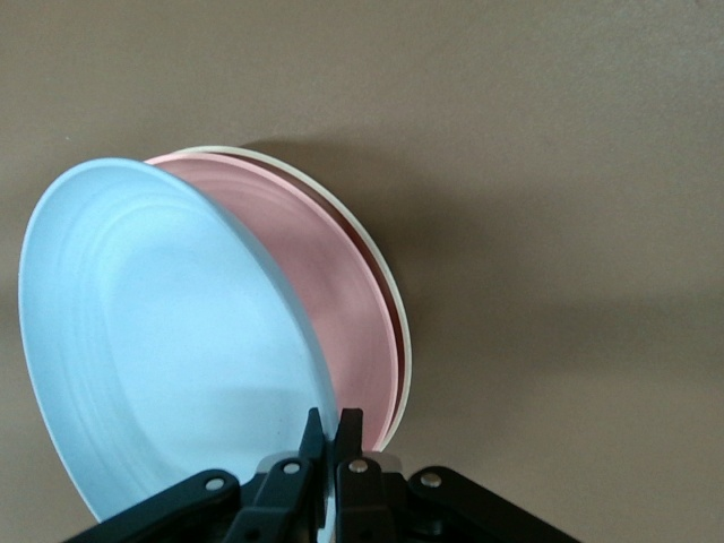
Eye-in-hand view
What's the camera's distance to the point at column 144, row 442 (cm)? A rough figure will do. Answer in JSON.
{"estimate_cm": 22}

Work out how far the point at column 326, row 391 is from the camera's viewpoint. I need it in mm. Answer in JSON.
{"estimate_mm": 141}

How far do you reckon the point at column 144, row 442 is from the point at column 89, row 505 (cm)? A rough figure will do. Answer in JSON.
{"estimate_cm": 3}

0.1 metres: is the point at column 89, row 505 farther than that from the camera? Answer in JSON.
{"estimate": true}

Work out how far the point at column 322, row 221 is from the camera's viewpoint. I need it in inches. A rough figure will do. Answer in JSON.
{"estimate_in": 8}

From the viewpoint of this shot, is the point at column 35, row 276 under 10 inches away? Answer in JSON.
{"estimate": true}

